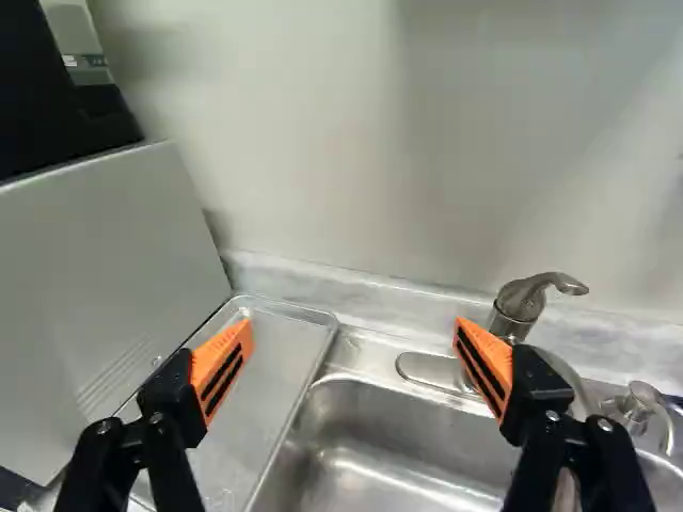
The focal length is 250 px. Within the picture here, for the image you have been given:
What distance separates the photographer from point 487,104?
0.28 metres

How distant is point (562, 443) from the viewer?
92 mm

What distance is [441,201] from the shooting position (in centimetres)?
36.1

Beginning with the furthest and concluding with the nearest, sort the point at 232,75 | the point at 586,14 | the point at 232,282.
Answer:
the point at 232,282 > the point at 232,75 > the point at 586,14

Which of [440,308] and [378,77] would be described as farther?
[440,308]

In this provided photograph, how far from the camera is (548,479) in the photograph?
0.266 feet

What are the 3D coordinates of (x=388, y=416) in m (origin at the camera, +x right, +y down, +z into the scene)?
(0.064, 0.248, 0.418)

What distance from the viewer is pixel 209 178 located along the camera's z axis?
45.2 centimetres

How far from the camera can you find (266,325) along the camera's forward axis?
0.49 meters

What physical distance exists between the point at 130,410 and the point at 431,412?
0.43m

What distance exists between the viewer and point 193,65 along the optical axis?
0.35 m

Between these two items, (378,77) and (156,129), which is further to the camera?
(156,129)

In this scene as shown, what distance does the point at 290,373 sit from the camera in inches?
15.97

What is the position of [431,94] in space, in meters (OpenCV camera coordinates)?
(0.095, -0.202, 0.294)

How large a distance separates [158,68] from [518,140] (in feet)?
1.66

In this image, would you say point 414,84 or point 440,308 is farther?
point 440,308

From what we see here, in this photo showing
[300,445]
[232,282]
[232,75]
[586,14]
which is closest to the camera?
[586,14]

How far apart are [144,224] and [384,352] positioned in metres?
0.41

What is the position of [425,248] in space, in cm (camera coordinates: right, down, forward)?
(12.1, -3.0, 41.0)

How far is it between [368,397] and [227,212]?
16.50 inches

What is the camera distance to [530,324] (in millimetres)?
292

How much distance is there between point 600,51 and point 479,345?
31.9 centimetres

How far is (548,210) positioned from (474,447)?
1.200ft
